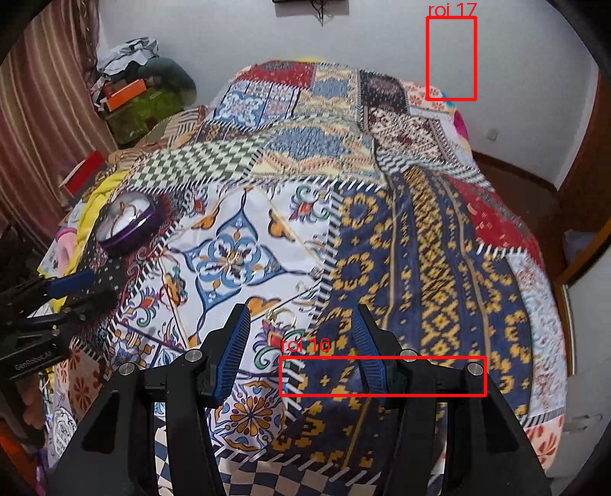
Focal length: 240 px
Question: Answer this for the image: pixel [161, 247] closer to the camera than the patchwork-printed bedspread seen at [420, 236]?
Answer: No.

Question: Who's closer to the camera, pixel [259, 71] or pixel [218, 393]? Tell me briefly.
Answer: Pixel [218, 393] is closest.

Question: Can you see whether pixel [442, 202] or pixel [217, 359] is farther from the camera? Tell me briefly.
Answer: The farther one is pixel [442, 202].

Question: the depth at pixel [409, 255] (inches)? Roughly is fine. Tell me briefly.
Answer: Estimated at 7 inches.

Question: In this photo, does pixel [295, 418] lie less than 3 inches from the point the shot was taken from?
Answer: No.

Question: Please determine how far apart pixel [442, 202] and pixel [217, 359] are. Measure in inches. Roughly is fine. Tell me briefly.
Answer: They're about 9 inches apart.

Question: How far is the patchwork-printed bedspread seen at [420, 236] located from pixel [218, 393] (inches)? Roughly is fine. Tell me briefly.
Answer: My estimate is 7 inches.

